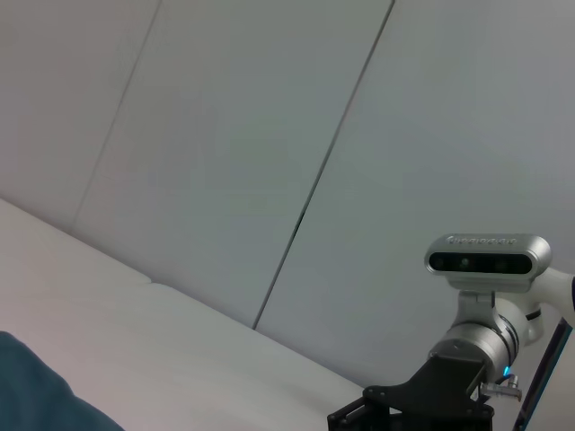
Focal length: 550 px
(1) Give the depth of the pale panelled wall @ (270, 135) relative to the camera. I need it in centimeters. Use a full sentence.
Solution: The z-distance from the camera to the pale panelled wall @ (270, 135) is 90.9 centimeters.
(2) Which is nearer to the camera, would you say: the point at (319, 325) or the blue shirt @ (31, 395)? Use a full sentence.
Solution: Measured from the camera, the closer of the point at (319, 325) and the blue shirt @ (31, 395) is the blue shirt @ (31, 395).
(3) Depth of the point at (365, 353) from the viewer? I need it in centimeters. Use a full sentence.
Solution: From where the picture was taken, the point at (365, 353) is about 85.8 centimeters away.
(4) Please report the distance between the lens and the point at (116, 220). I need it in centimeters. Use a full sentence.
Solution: The distance between the lens and the point at (116, 220) is 97.7 centimeters.
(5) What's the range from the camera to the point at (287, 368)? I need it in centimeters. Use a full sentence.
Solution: The camera sees the point at (287, 368) at a depth of 77.2 centimeters.
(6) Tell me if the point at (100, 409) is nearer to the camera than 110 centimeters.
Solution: Yes.
